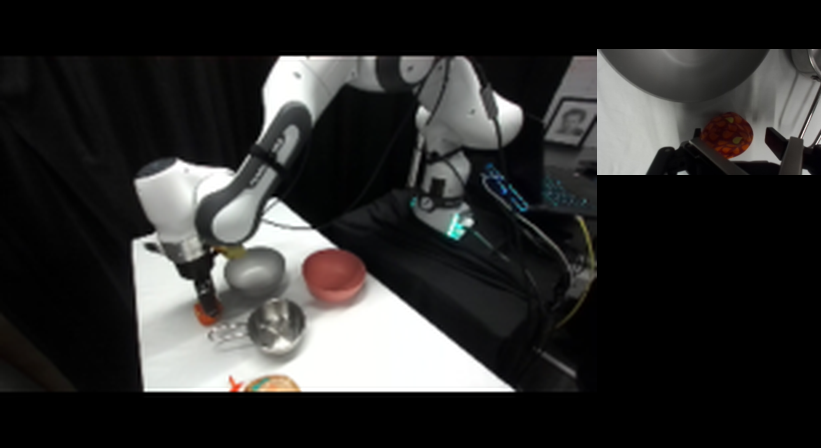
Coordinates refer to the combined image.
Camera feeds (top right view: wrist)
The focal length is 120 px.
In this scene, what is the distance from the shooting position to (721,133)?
15.4 cm

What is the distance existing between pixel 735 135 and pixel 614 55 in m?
0.156

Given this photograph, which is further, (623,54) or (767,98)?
(767,98)

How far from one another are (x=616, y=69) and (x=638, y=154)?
15.2 centimetres

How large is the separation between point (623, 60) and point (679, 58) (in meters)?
0.066

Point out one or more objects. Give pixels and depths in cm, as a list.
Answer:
- small round red-orange ball (727, 135): 15.3 cm
- dull grey rounded bowl (687, 72): 16.5 cm

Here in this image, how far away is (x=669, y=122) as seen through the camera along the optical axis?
19.5 cm

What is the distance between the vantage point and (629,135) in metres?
0.199

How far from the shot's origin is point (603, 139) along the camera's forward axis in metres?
0.200

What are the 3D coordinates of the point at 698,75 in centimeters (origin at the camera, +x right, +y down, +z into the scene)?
(-1.5, -5.1, 16.3)

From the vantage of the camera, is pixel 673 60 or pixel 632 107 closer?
pixel 673 60

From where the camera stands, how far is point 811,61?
130 mm

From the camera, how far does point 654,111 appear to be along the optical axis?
0.621 feet

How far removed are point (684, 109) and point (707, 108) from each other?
1.42 inches

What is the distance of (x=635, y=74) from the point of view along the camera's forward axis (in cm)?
12.6

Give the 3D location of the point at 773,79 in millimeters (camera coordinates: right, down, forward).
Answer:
(95, -51, 180)

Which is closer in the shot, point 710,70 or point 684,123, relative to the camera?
point 710,70

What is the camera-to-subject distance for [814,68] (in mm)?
131
